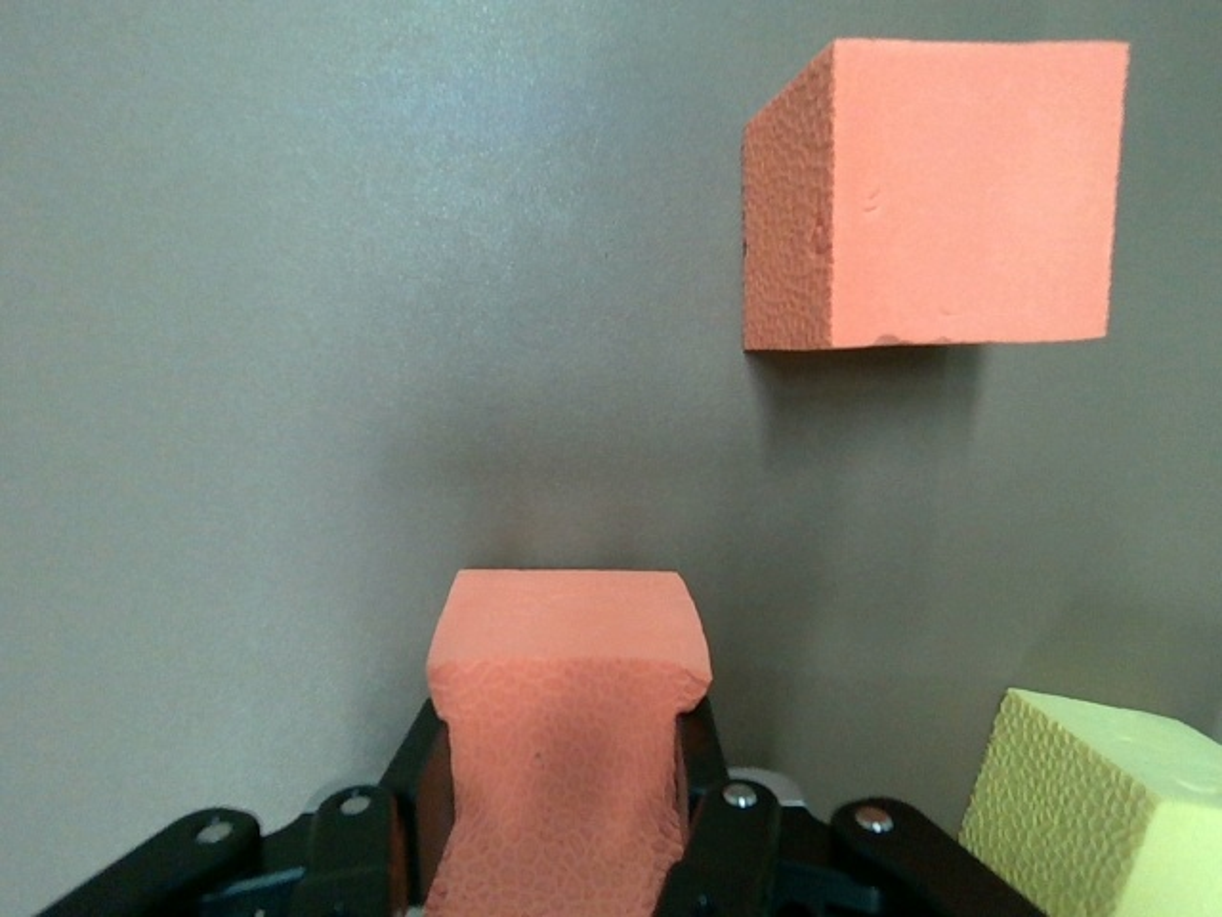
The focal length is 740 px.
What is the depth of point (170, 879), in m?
0.096
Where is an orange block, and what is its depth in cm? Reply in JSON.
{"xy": [930, 180], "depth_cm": 14.4}
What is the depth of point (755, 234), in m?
0.190
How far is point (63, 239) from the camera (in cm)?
18.3
